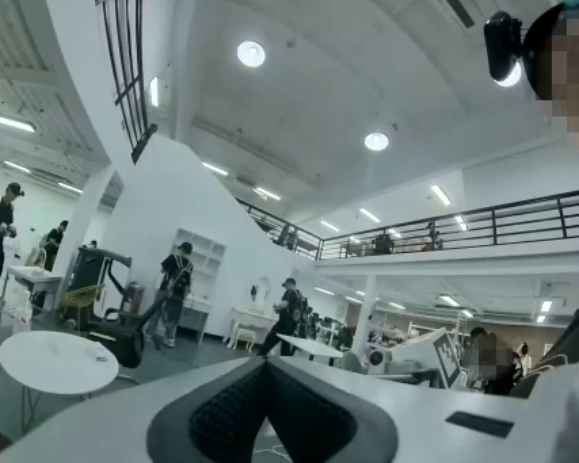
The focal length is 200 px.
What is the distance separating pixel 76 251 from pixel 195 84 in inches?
208.32

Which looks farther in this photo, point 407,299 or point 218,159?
point 218,159

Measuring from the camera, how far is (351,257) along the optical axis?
5659 mm

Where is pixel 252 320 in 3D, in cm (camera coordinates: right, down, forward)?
(-68.9, 172.5, 370.1)

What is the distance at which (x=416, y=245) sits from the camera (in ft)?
15.372

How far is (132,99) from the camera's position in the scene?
2.499 m

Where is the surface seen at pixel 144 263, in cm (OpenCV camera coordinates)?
(-262.1, 53.0, 314.4)

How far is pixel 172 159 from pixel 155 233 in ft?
5.263

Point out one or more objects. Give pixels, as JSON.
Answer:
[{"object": "table", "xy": [56, 360]}]

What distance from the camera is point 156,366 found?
170.6cm

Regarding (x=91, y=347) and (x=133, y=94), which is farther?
(x=133, y=94)

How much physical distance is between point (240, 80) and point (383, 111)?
11.862 feet

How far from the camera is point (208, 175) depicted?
160.76 inches

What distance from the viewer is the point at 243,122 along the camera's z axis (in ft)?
20.253

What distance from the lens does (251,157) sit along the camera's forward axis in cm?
773.3

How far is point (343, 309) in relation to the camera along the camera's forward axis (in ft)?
29.336

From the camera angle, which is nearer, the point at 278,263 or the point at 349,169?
the point at 278,263

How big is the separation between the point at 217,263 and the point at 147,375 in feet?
8.202
